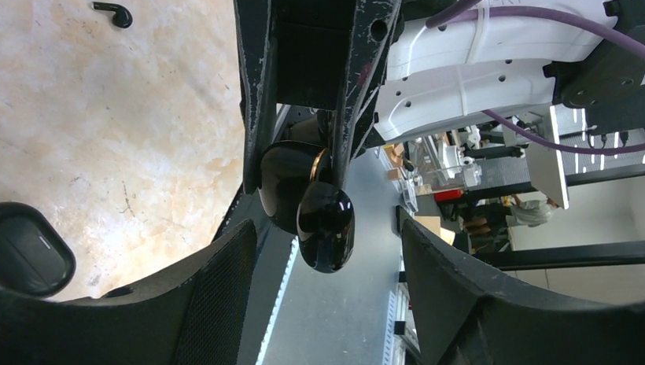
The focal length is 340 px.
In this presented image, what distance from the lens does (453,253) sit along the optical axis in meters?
0.108

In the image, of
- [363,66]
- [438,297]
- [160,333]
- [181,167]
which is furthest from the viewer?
[181,167]

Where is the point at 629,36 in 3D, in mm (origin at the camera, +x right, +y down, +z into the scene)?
(239, -113, 257)

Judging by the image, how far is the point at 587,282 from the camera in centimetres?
356.2

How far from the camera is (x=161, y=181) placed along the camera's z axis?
327 mm

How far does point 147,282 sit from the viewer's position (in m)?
0.083

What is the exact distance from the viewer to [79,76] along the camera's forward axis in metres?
0.279

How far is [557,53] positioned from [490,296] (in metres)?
0.308

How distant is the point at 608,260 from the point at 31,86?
4654mm

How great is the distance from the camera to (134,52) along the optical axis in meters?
0.326

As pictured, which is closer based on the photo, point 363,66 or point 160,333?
point 160,333

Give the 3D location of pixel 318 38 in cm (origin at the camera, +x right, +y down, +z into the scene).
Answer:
(-0.2, -7.6, 18.0)

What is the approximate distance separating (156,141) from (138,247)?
0.333ft

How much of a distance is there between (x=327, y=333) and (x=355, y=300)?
0.108 metres

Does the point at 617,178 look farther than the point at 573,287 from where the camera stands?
Yes

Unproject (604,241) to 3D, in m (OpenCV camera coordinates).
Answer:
(3.045, 0.641, 3.560)

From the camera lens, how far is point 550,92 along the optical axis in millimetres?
338

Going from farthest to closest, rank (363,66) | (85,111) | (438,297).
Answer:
(85,111)
(363,66)
(438,297)

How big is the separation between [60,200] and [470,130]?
1.292 m

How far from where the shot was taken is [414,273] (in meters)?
0.125

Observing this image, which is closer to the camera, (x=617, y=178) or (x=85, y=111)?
(x=85, y=111)

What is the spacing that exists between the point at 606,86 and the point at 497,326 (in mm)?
355

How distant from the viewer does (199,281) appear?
0.084 metres
